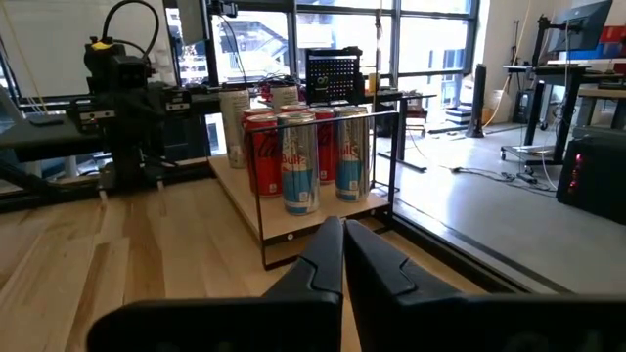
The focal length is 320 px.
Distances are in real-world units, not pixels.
[request] how far away is the spot at (588,109) from the spot at (514,31)
[reply] approximately 2.71m
[request] What distance is the spot at (514,31) from the camera at?
[reply] approximately 4.64m
[request] What's the camera's distance to the spot at (435,151)?
[reply] approximately 3.88m
